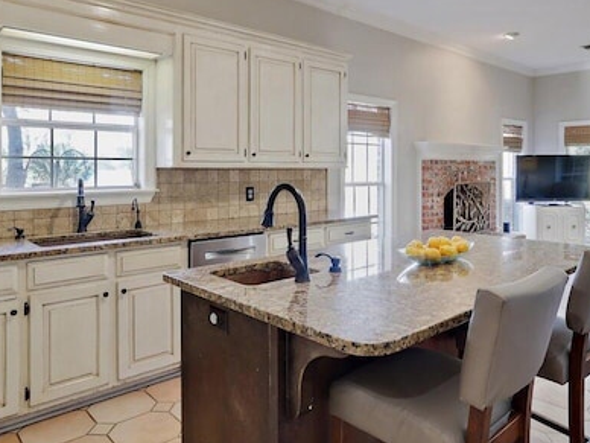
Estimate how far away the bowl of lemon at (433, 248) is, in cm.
220.7
